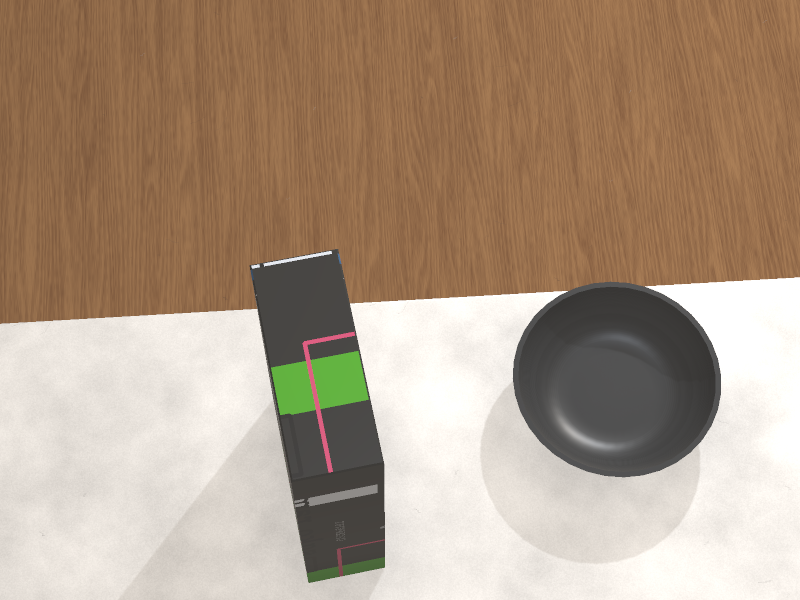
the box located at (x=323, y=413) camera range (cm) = 76
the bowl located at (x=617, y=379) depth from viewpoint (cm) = 96
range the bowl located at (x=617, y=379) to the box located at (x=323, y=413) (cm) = 24
